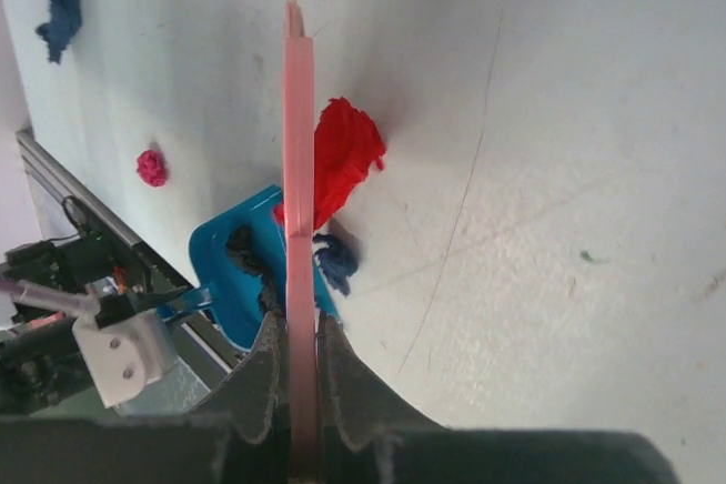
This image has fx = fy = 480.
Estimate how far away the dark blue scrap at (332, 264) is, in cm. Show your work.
Physical span ≈ 2.9 cm
Opposite edges: (323, 275), (348, 246)
Apparent span = √((348 − 323)² + (275 − 246)²) = 38 px
Distance from the camera = focal length × physical span ÷ apparent span = 480 × 2.9 ÷ 38 = 36.6 cm
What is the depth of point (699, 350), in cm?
20.5
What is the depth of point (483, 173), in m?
0.24
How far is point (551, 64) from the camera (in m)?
0.20
